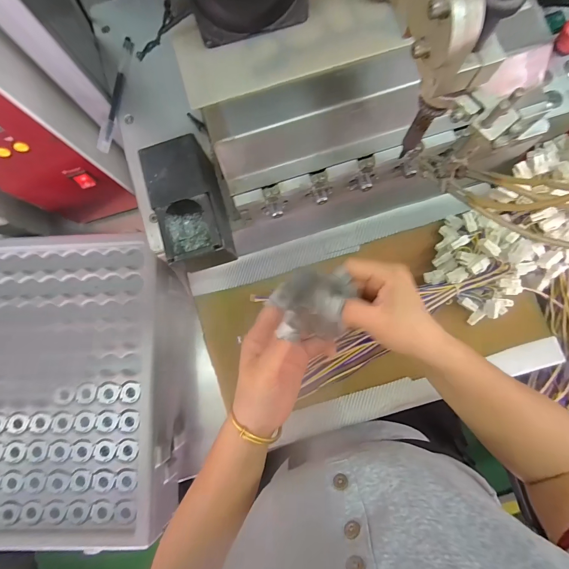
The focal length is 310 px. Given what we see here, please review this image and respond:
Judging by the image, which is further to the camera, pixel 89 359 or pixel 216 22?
pixel 89 359

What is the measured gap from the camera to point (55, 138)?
0.326 meters

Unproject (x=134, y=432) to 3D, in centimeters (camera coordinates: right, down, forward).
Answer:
(-19.3, 19.1, 39.8)

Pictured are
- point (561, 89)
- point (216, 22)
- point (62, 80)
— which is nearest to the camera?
point (216, 22)

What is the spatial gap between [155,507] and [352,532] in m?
0.289

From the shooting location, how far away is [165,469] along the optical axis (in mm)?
413

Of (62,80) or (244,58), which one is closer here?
(244,58)

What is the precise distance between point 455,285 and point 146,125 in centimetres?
43.1

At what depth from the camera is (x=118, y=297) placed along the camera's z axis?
0.435 meters

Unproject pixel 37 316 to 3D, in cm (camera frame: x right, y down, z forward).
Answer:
(-34.5, 4.4, 43.0)

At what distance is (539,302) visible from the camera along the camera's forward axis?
0.434 metres

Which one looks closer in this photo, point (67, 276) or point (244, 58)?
point (244, 58)

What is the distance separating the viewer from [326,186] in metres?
0.285

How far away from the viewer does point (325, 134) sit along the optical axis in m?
0.352

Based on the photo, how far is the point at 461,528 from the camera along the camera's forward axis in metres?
0.195

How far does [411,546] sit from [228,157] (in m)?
0.320

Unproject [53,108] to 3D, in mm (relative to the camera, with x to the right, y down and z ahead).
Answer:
(-237, -181, 316)

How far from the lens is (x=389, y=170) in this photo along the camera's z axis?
297 millimetres

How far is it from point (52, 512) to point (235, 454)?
302 mm

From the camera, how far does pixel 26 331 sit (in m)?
0.430

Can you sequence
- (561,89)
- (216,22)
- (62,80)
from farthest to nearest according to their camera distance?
(561,89) → (62,80) → (216,22)

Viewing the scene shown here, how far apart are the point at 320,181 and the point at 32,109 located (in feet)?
0.926

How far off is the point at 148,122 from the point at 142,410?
36.0 cm
